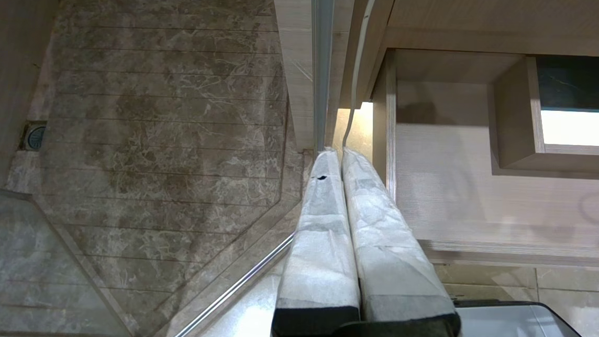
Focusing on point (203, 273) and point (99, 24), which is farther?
point (99, 24)

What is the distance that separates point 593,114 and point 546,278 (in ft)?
1.402

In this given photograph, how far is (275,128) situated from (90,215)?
21.55 inches

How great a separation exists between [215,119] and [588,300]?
43.66 inches

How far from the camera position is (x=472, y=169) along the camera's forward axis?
67.2cm

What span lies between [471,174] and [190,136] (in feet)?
2.400

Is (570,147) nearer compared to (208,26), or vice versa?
(570,147)

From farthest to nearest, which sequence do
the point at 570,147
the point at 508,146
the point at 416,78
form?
the point at 416,78 → the point at 508,146 → the point at 570,147

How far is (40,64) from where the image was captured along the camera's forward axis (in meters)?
1.067

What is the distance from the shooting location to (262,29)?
1.073 m

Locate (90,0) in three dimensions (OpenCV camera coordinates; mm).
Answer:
(-684, -548, 1137)

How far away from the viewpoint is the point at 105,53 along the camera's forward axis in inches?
42.30

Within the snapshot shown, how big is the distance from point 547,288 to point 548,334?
0.305m

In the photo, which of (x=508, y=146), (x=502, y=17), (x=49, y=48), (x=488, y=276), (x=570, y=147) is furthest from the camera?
(x=49, y=48)

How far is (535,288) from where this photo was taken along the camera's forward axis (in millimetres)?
849

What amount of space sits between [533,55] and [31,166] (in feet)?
4.081

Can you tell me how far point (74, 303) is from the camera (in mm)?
858

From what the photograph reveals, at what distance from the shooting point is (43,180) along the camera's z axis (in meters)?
0.954

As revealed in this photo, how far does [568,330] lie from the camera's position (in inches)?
23.78

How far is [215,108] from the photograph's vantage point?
1.006 m

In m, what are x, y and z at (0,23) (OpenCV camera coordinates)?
(-0.812, -0.393, 0.956)

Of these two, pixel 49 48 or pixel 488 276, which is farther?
pixel 49 48

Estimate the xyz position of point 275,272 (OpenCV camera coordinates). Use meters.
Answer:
(-0.063, 0.273, 0.883)
